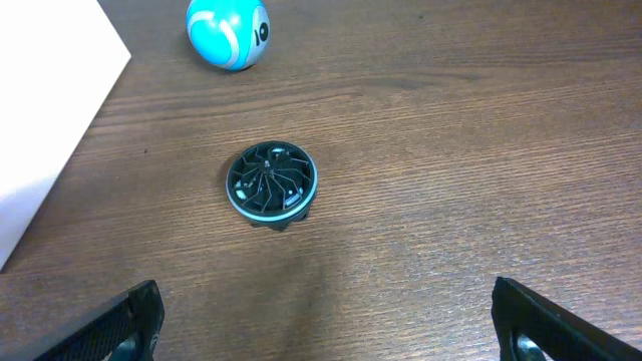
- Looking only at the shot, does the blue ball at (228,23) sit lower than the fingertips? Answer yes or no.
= No
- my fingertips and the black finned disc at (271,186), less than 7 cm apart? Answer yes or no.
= No
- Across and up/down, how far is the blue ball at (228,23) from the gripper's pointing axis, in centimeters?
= left by 6.2 / up by 7.6
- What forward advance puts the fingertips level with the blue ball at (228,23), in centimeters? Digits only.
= 17.0
